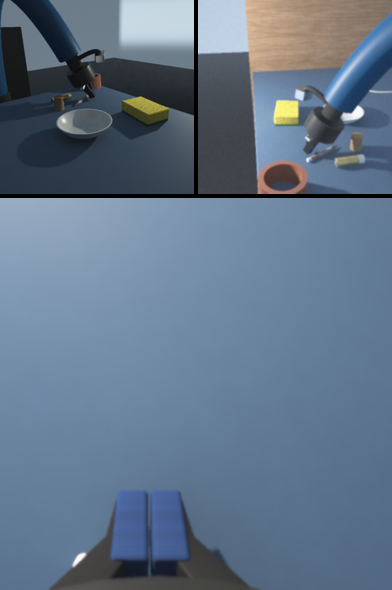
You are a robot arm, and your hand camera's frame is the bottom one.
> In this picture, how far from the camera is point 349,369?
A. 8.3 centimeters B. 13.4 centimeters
B
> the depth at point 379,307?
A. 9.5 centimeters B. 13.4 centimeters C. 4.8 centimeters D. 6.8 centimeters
B
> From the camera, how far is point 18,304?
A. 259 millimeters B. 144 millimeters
B
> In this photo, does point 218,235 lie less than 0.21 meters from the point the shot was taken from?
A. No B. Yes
B
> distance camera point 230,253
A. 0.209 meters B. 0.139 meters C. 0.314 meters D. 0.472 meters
B
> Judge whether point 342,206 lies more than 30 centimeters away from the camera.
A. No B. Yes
A
